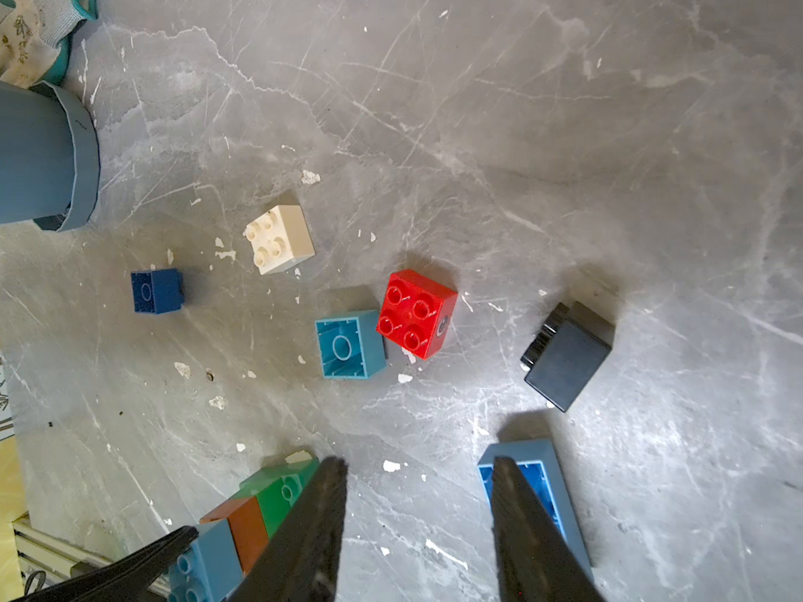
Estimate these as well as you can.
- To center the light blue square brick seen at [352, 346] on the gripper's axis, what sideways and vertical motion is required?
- 3.3cm left / 5.1cm down
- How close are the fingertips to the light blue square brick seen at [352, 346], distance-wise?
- 12.6cm
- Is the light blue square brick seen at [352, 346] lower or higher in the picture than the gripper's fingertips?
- higher
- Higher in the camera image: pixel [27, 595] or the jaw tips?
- the jaw tips
